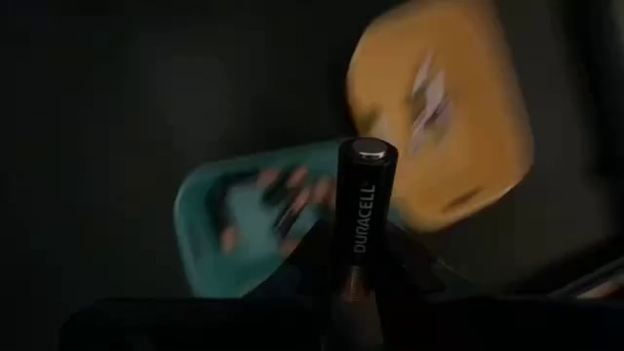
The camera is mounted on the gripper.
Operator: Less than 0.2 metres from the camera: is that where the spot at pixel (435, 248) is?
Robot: No.
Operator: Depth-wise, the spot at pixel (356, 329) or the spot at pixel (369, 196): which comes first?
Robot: The spot at pixel (369, 196).
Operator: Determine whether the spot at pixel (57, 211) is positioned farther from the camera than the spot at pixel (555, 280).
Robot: No.
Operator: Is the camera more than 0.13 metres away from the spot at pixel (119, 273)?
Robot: Yes.
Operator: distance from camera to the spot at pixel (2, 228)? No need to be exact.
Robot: ~0.26 metres.
